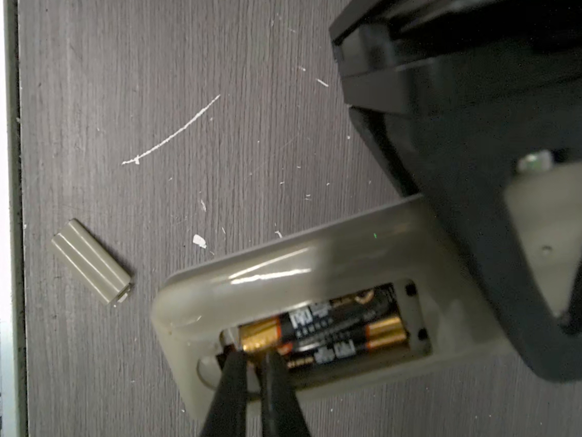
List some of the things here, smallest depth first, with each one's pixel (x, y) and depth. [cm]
1. AA battery: [314, 322], 9.9 cm
2. AA battery: [387, 332], 9.9 cm

